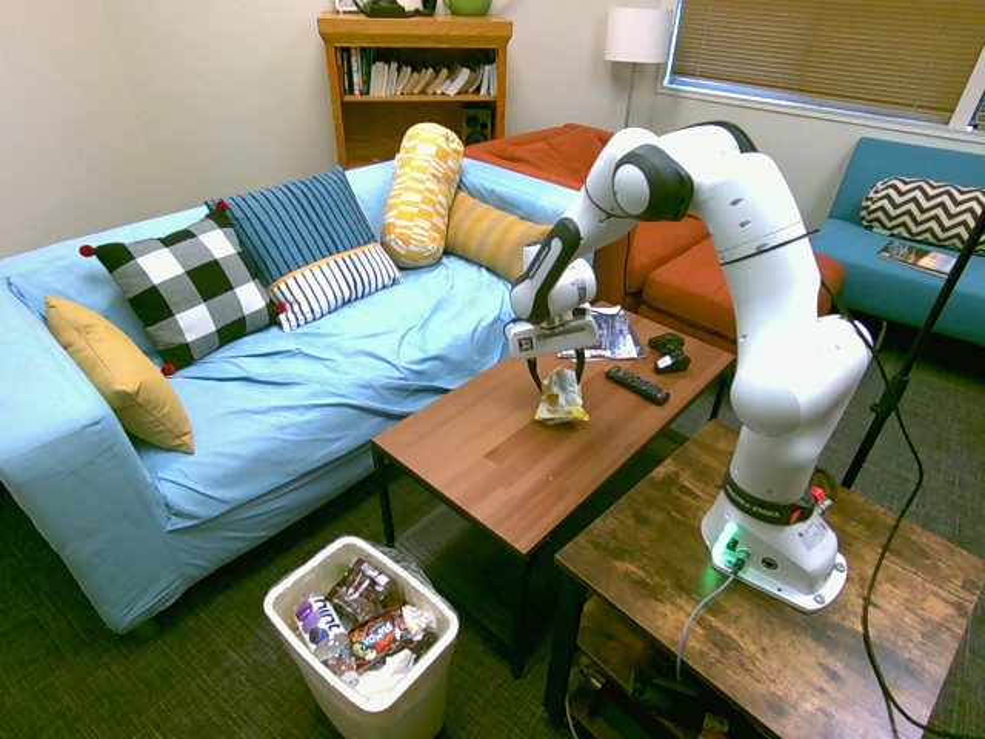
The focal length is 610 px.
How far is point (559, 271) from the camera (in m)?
1.06
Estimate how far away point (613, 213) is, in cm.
96.8
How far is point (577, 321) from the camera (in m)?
1.31
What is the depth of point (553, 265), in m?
1.06
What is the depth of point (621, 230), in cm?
99.8
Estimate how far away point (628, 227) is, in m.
1.00
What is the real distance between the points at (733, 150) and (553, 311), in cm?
43.5
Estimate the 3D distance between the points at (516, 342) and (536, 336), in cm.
4.5
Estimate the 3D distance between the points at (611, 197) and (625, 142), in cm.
8.5
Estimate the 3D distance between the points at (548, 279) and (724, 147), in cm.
36.7
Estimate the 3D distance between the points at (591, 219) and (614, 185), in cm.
7.5
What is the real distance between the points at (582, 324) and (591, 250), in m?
0.31
